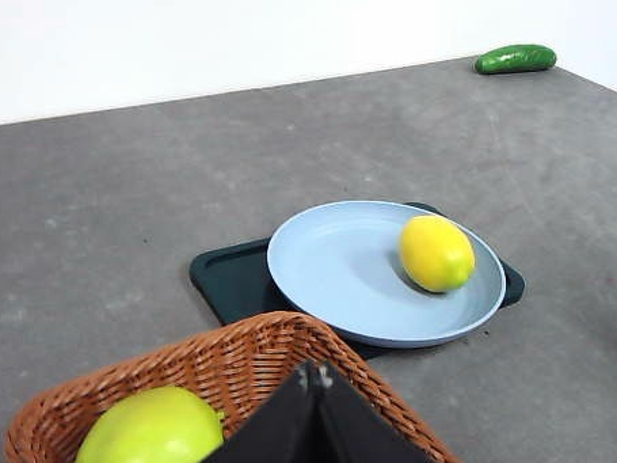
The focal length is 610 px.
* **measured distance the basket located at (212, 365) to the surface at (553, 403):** 25.0 cm
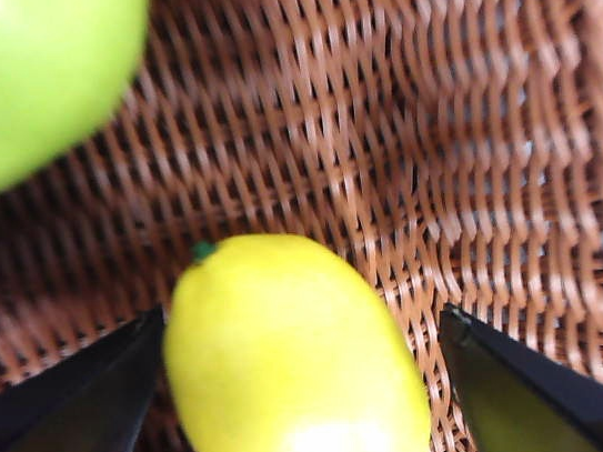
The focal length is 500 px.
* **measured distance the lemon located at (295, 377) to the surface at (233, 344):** 1.5 cm
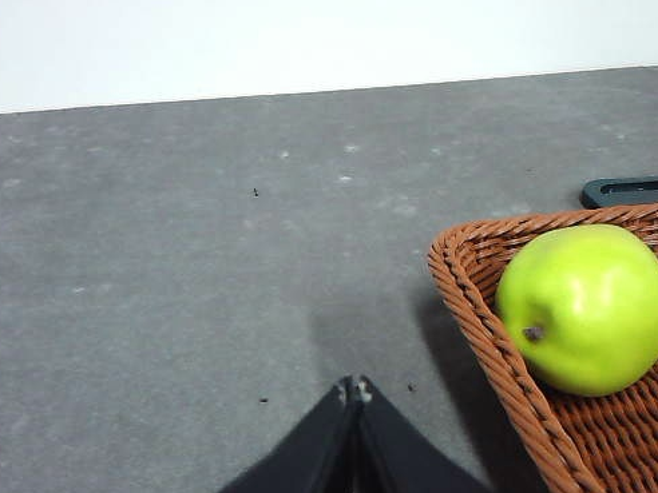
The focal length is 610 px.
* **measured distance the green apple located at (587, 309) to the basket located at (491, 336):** 4.1 cm
